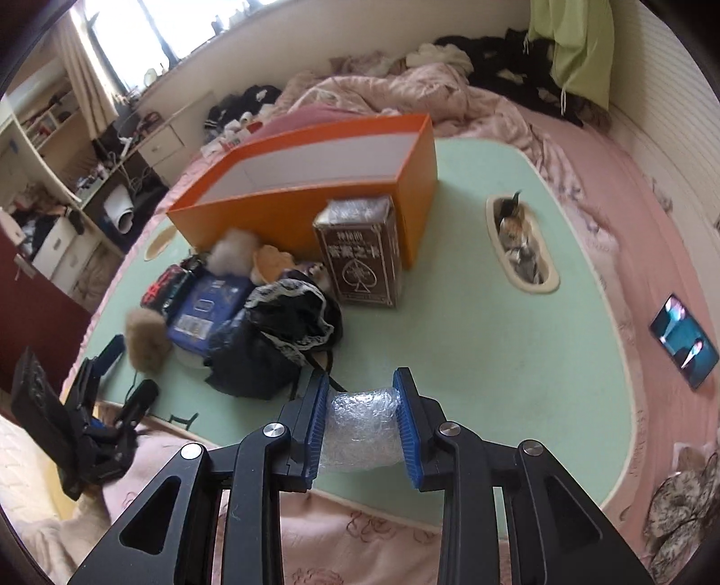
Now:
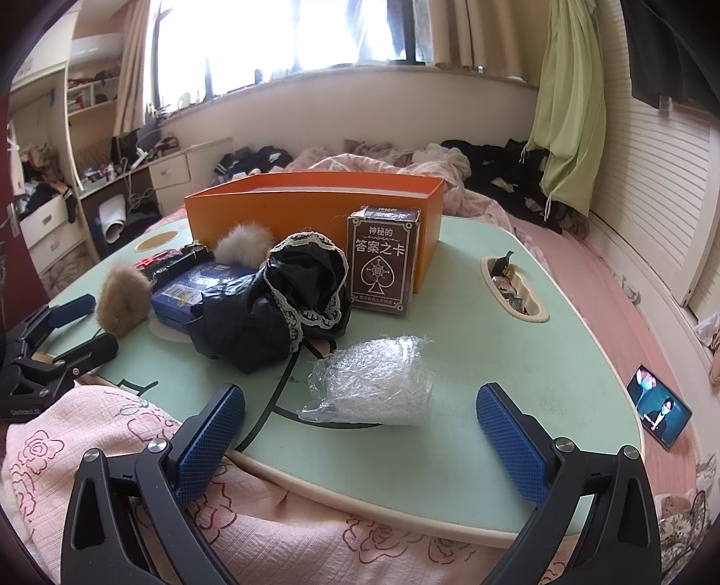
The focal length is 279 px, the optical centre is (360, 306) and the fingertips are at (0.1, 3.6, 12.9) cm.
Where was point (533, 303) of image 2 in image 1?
[543, 262]
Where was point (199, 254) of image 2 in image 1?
[195, 271]
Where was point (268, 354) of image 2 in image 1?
[279, 381]
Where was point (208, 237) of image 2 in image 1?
[201, 242]
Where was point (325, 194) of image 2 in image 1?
[293, 191]
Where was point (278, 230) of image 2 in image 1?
[260, 230]
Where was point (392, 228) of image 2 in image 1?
[360, 232]
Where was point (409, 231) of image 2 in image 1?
[379, 232]
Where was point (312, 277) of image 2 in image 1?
[293, 317]
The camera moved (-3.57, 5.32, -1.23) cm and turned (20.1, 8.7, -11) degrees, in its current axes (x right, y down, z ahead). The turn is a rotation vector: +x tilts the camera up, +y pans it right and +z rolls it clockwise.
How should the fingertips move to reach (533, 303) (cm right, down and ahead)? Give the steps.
In image 1: (543, 262)
Lens distortion: large, but it mostly cancels out here
Corrected for the turn = (543, 262) rotated by (-20.1, -8.7, 11) degrees = (487, 390)
Shift in y = 390 - 303 = 87 px
Pixels from centre = 390 - 306 = 84 px
Depth = (focal length * move down - pixels from centre * move ahead) / shift = (279 * 5.32 - 84 * (-1.23)) / 87 = (1484.28 - (-103.32)) / 87 = 1587.6 / 87 = 18.2 cm
Right of the camera ≈ 13.2 cm
Down from the camera ≈ -0.3 cm
Offset = (right, down, depth) - fingertips = (13.2, -0.3, 18.2) - (0.1, 3.6, 12.9) = (13.1, -3.9, 5.3) cm
Would the fingertips close on that exact spot? no
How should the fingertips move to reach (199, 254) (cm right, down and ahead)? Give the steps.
In image 1: (195, 271)
Lens distortion: large, but it mostly cancels out here
Corrected for the turn = (195, 271) rotated by (-20.1, -8.7, 11) degrees = (134, 332)
Shift in y = 332 - 254 = 78 px
Pixels from centre = 332 - 306 = 26 px
Depth = (focal length * move down - pixels from centre * move ahead) / shift = (279 * 5.32 - 26 * (-1.23)) / 78 = (1484.28 - (-31.98)) / 78 = 1516.26 / 78 = 19.4 cm
Right of the camera ≈ -13.0 cm
Down from the camera ≈ -4.2 cm
Offset = (right, down, depth) - fingertips = (-13.0, -4.2, 19.4) - (0.1, 3.6, 12.9) = (-13.1, -7.8, 6.5) cm
Would the fingertips close on that exact spot? no
